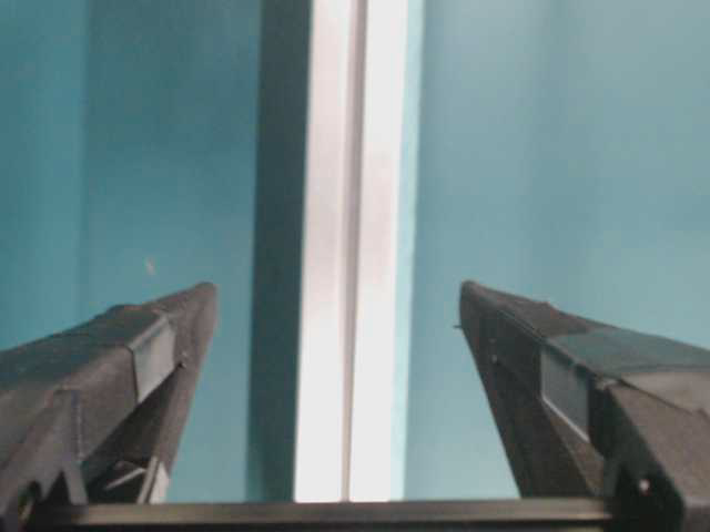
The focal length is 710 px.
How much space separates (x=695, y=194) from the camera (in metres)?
0.30

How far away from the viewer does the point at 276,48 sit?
0.30 m

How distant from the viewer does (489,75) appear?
0.992ft

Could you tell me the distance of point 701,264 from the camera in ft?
0.98

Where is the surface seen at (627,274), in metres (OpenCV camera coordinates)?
(0.121, 0.005, 0.299)

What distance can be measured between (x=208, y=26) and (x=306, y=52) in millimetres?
44

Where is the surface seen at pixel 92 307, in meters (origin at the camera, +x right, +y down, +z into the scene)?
(-0.105, 0.019, 0.296)

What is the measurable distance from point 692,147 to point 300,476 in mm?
214

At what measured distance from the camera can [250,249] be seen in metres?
0.30

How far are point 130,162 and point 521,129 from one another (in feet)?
0.55

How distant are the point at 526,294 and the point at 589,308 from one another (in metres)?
0.03

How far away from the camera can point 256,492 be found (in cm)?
29.3

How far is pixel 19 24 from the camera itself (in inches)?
11.84

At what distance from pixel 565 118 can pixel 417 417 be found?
0.14m

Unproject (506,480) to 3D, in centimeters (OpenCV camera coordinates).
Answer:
(6.9, 9.2, 29.5)

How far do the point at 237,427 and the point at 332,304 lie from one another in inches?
2.75

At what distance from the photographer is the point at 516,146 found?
0.30m

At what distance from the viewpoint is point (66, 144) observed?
0.983 ft
